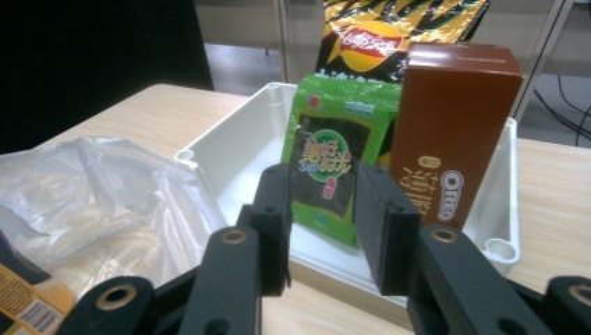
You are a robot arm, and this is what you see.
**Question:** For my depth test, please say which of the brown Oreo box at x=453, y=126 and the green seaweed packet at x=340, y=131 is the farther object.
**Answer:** the green seaweed packet

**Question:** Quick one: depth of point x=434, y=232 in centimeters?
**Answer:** 7.2 cm

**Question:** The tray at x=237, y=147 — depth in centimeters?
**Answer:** 38.0 cm

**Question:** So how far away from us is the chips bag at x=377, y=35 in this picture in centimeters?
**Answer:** 28.5 cm

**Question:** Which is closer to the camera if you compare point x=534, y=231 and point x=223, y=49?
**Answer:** point x=534, y=231

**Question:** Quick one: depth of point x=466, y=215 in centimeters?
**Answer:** 19.3 cm

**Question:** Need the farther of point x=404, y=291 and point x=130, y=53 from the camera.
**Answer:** point x=130, y=53

